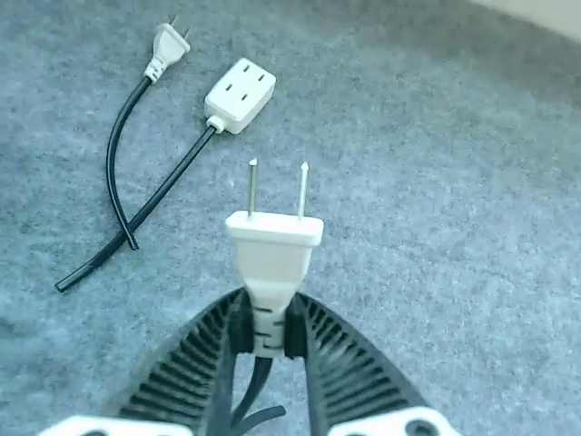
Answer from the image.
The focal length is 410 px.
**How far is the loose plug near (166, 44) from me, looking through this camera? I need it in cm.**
27.2 centimetres

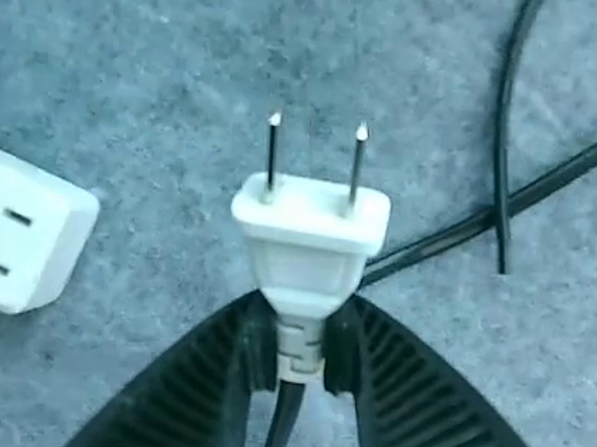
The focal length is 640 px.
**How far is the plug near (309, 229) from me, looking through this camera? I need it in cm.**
10.0 centimetres

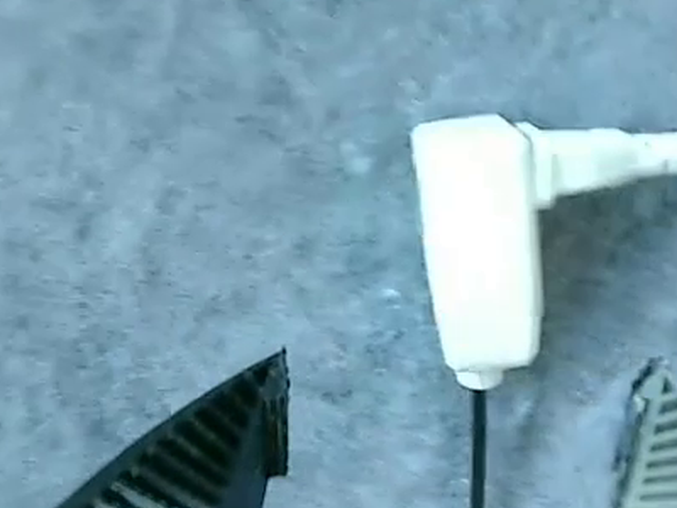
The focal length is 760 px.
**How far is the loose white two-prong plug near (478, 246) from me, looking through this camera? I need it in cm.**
14.3 centimetres

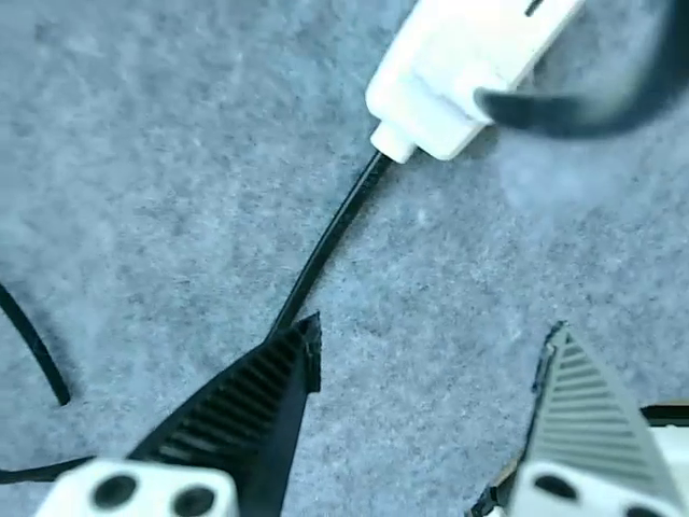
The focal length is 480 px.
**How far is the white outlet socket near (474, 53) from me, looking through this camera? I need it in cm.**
11.1 centimetres

